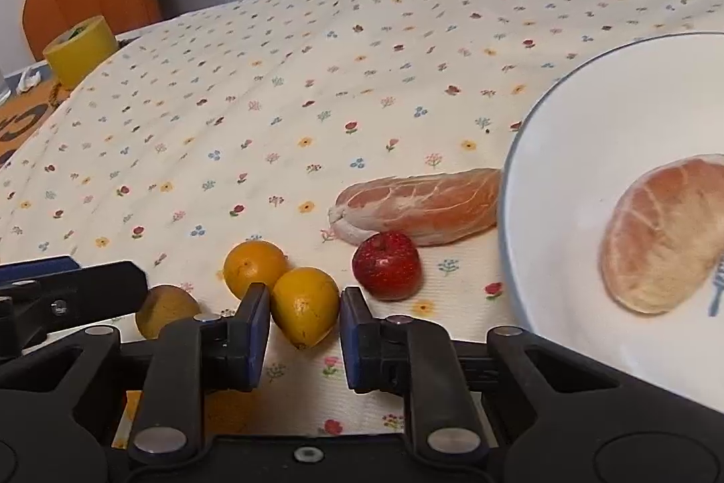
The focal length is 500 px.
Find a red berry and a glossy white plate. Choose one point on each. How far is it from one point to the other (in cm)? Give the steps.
Red berry: at (385, 265), depth ≈ 16.8 cm
Glossy white plate: at (645, 104), depth ≈ 16.8 cm
Difference in the image plane ≈ 12.6 cm
Depth difference = 16.8 − 16.8 = 0.0 cm
Straight-line distance = √(difference in the image plane² + depth difference²) = √(12.6² + 0.0²) = 12.6 cm
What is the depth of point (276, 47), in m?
0.380
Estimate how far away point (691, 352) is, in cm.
11.2
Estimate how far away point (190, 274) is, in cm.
21.7
